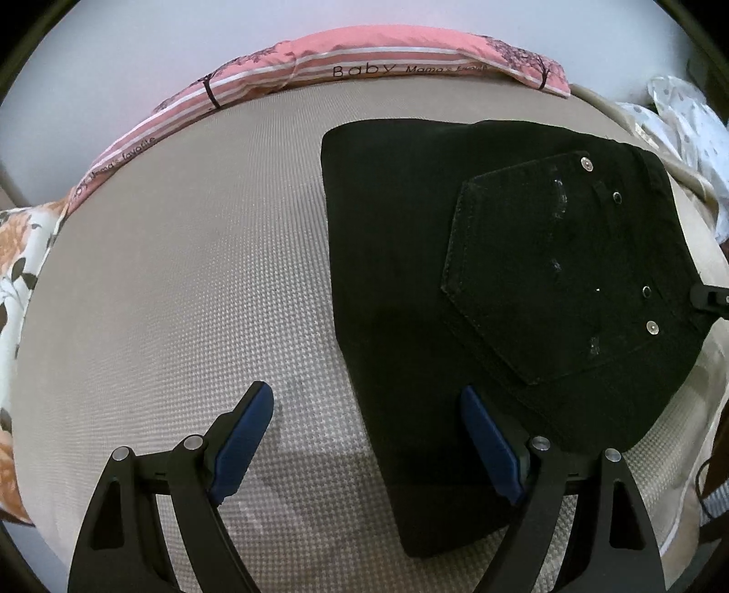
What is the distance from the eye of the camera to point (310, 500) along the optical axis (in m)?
0.111

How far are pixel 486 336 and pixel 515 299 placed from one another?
22mm

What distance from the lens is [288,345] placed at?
14.8 cm

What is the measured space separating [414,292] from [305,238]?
3.56 inches

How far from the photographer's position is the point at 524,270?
117 millimetres

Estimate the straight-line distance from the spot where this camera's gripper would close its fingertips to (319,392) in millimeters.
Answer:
24

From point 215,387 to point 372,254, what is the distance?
11.3 centimetres

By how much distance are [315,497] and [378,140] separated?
0.633 ft

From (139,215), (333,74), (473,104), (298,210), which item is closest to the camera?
(298,210)

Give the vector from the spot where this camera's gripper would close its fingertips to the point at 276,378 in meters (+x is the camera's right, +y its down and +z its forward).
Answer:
(-0.046, 0.002, 0.009)

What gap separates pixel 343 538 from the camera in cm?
10.1

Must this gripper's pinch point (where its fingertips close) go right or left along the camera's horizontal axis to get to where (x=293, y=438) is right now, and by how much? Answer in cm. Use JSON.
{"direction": "left", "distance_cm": 3.5}

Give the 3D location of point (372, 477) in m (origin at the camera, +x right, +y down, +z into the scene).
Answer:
(0.003, 0.079, 0.116)

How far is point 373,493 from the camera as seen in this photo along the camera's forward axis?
0.112 meters

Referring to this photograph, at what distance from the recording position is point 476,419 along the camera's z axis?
0.093 metres

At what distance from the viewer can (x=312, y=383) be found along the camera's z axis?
13.8 cm

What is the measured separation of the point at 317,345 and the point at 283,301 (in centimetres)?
3.5

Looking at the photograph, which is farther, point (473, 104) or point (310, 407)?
point (473, 104)

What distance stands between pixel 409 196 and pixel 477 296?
0.060m

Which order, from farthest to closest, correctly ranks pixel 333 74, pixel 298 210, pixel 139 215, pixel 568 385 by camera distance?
pixel 333 74 → pixel 139 215 → pixel 298 210 → pixel 568 385

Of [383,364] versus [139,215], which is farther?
[139,215]

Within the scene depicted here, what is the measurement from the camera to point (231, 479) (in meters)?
0.068

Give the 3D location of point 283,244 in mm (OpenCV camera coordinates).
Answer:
(-55, -43, 179)

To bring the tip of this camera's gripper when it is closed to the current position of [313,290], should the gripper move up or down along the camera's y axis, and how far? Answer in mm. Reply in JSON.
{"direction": "up", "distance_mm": 46}

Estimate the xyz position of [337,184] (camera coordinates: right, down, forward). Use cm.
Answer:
(-1.6, -7.1, 14.9)

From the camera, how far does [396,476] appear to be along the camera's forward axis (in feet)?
0.345
